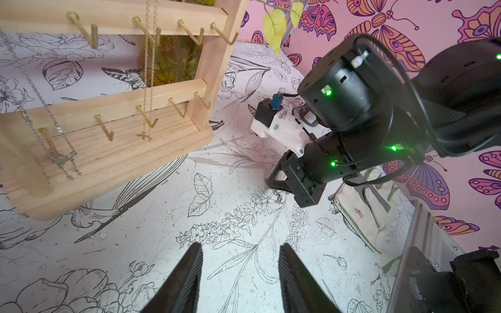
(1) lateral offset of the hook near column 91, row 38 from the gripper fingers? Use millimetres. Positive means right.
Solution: -105
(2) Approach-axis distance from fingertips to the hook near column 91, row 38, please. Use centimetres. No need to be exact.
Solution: 8
